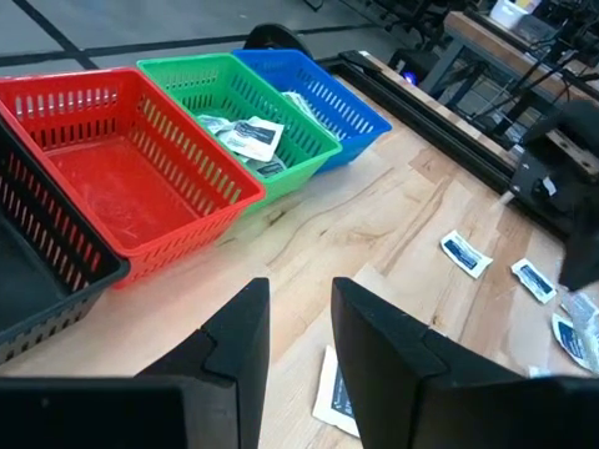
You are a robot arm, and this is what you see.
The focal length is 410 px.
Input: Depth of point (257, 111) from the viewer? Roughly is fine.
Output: Approx. 39cm
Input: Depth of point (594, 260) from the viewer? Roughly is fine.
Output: Approx. 29cm
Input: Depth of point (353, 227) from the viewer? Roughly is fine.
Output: Approx. 39cm
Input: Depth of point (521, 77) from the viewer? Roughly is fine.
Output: Approx. 162cm
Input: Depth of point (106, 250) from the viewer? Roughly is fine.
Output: Approx. 19cm
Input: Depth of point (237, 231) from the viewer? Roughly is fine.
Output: Approx. 31cm
